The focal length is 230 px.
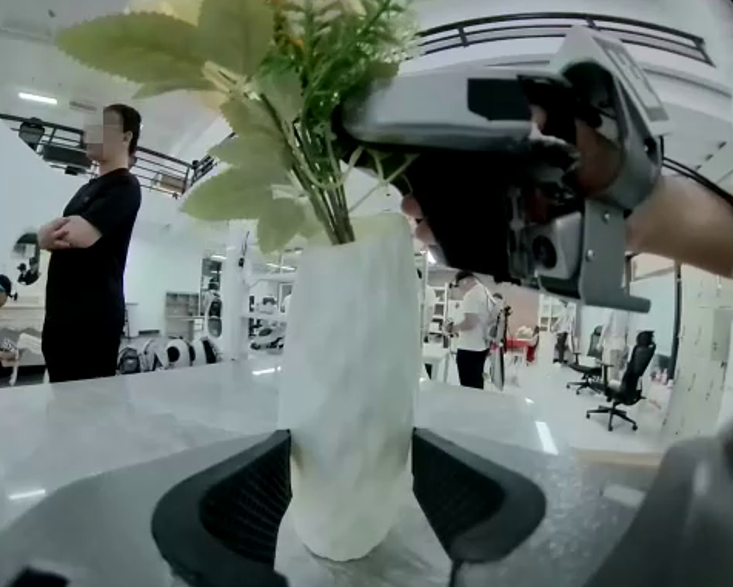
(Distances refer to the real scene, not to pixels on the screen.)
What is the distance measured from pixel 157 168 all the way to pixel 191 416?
232.28 inches

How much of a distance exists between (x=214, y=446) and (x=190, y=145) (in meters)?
7.388

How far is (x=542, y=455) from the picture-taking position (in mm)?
187

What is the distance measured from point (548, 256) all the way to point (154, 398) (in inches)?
18.10

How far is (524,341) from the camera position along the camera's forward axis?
11.400 ft

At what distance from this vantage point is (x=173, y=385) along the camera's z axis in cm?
29.9

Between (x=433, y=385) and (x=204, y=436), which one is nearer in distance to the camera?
(x=204, y=436)

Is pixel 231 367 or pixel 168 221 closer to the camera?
pixel 231 367

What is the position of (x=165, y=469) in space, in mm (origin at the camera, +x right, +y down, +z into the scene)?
(-173, 149, 126)

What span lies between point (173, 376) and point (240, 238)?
2582 millimetres

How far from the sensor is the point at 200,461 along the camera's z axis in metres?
0.151

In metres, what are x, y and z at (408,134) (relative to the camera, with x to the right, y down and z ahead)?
(0.018, -0.068, 0.090)

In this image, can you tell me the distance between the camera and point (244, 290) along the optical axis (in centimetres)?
254.1

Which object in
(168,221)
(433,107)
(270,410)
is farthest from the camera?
(168,221)

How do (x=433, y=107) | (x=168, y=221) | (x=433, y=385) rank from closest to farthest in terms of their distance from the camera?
(x=433, y=107) → (x=433, y=385) → (x=168, y=221)

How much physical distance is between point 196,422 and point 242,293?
2.627 m

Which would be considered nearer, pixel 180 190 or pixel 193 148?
pixel 180 190

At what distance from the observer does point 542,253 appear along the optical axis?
109 millimetres

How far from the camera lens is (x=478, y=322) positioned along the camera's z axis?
6.863 feet

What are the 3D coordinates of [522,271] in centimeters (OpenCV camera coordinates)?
(9.7, -1.5, 13.0)

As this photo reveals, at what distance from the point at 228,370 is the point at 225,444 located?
281 mm

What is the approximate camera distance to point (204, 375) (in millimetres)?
378

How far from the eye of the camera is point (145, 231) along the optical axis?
3742 mm
